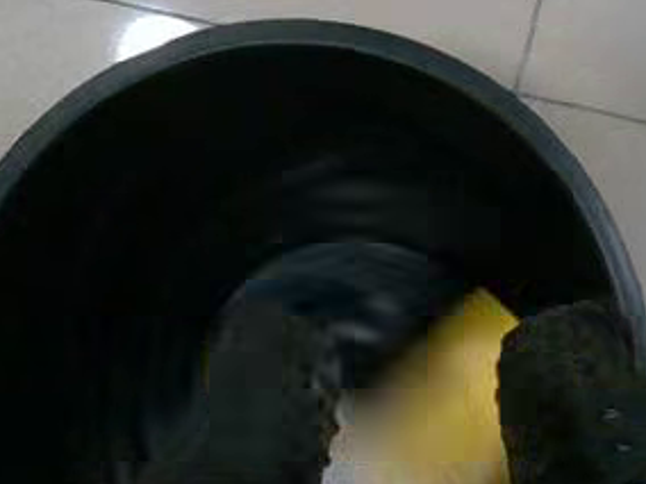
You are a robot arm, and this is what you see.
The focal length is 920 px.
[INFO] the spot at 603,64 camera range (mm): 577
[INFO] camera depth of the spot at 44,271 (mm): 390
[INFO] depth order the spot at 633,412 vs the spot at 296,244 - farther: spot at 296,244
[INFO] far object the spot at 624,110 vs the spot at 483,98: spot at 624,110
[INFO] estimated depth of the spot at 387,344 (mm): 551
